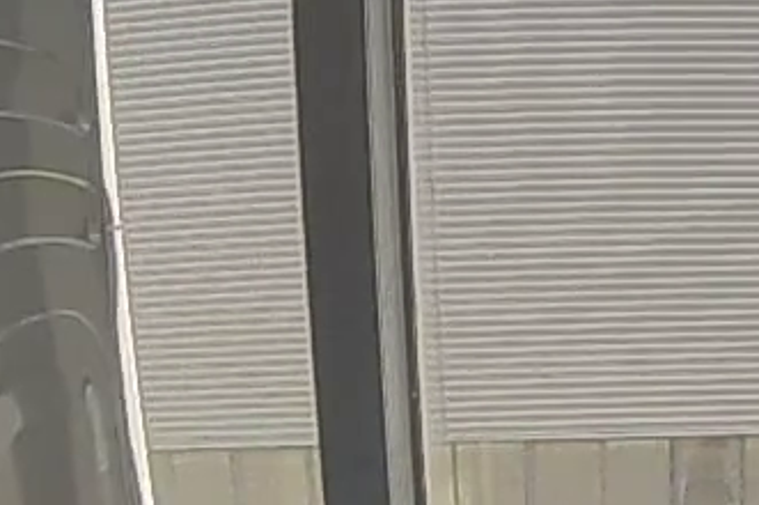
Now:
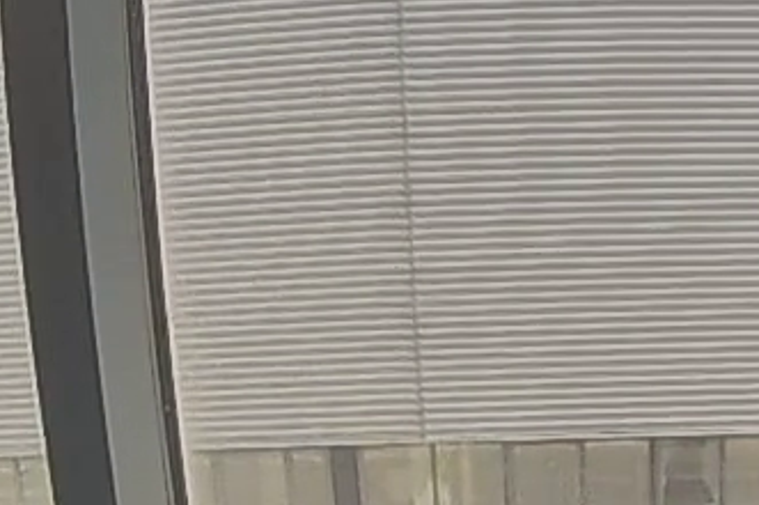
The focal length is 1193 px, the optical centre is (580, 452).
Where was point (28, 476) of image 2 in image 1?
[265, 462]
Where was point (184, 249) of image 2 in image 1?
[441, 233]
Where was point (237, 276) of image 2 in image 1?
[495, 261]
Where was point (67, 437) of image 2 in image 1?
[340, 420]
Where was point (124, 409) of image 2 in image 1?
[394, 393]
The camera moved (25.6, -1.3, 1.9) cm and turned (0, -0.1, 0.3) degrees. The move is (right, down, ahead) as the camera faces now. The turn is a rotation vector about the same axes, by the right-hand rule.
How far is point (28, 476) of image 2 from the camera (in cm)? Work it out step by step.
Same point in image 1: (265, 462)
Lens distortion: too large to triangulate
Depth by eye ≈ 118.1 cm
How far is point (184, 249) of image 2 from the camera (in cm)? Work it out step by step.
Same point in image 1: (441, 233)
Lens distortion: too large to triangulate
Depth by eye ≈ 114.1 cm
